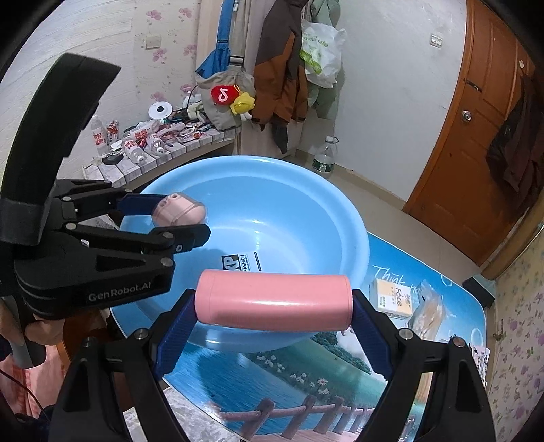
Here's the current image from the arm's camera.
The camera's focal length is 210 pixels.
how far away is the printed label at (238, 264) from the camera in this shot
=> roughly 0.268 m
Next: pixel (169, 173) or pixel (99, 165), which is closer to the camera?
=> pixel (169, 173)
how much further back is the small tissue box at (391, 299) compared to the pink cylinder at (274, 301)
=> roughly 0.127 m
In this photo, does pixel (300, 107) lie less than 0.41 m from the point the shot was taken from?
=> nope
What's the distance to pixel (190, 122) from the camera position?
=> roughly 0.918 m
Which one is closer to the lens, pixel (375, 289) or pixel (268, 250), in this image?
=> pixel (375, 289)
